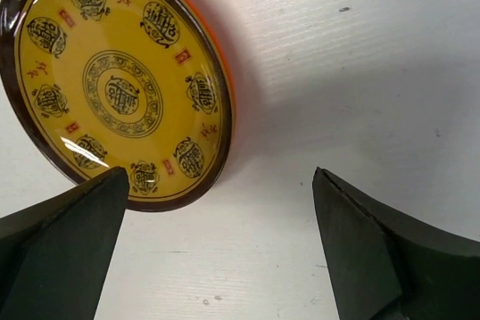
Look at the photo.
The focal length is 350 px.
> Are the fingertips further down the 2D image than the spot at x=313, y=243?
no
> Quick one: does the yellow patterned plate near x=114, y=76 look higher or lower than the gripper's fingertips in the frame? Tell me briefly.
In the frame, the yellow patterned plate near x=114, y=76 appears higher than the gripper's fingertips.
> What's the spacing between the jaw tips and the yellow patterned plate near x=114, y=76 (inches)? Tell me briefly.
roughly 3.8 inches
